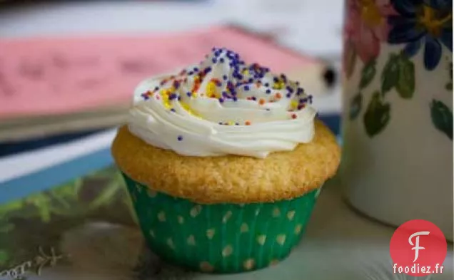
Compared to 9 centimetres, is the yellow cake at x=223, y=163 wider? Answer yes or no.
No.

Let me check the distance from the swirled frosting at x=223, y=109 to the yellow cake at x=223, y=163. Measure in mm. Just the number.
19

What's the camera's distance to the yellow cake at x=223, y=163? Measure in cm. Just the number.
30.1

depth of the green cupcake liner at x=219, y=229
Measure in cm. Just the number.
30.9

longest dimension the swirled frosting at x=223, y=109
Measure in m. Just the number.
0.058

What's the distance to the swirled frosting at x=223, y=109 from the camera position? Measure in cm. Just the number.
31.1

